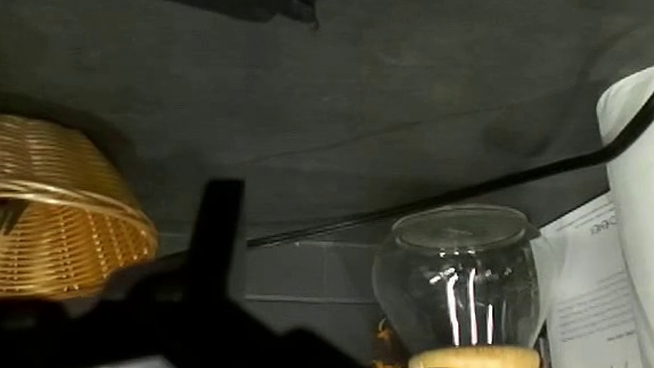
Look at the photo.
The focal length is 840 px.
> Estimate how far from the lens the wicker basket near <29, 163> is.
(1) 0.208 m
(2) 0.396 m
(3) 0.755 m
(2) 0.396 m
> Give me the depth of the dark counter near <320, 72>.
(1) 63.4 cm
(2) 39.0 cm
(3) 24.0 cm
(2) 39.0 cm
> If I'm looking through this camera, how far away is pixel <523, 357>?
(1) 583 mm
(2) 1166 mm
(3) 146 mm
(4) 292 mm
(1) 583 mm
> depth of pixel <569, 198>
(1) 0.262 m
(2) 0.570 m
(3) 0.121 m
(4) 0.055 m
(2) 0.570 m
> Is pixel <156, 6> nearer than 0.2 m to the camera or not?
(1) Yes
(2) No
(2) No
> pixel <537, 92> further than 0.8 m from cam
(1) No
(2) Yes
(1) No
